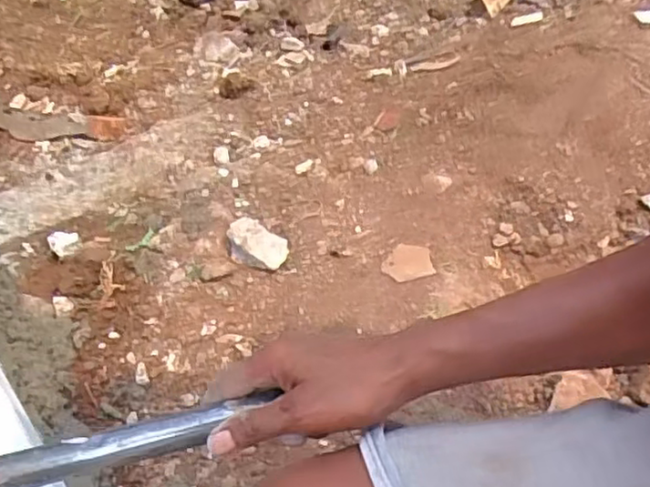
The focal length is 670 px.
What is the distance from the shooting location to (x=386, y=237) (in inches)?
36.85

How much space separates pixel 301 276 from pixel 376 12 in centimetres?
78.3

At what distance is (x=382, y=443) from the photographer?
16.43 inches

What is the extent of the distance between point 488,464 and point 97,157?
93.0 centimetres

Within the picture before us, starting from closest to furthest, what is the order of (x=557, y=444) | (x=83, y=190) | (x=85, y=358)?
(x=557, y=444) < (x=85, y=358) < (x=83, y=190)

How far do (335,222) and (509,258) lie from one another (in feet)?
0.809

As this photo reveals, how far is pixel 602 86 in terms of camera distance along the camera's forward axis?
3.634ft

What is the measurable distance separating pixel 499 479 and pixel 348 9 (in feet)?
4.125

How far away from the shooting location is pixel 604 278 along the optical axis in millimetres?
414

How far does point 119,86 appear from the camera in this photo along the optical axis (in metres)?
1.274

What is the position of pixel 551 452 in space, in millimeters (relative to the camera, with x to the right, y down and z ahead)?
(126, 117, 389)

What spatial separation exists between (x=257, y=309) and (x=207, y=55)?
2.245 ft

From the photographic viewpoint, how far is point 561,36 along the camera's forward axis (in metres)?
1.291

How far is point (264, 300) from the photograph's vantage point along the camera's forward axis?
895 mm

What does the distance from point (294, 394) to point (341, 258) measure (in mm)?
501

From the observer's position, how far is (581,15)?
140.0cm

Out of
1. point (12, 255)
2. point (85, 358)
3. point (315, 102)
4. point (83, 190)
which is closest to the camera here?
point (85, 358)

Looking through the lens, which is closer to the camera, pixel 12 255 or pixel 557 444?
pixel 557 444

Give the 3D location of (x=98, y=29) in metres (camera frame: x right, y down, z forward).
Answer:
(-0.484, -0.459, 1.389)

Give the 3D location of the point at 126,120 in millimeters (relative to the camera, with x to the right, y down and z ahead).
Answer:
(-372, -231, 1220)

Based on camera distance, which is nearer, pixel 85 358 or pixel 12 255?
pixel 85 358

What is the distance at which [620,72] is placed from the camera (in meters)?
1.130

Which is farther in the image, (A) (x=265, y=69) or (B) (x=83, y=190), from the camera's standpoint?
(A) (x=265, y=69)
